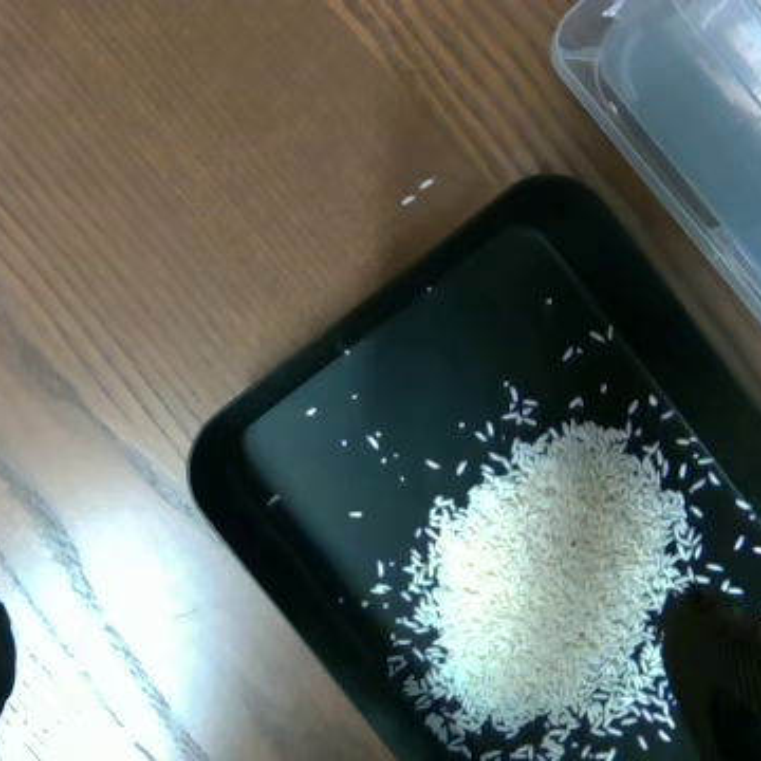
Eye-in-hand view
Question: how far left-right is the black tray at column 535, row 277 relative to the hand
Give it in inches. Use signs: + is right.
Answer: +3.4

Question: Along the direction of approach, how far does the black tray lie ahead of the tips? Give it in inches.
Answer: 8.2

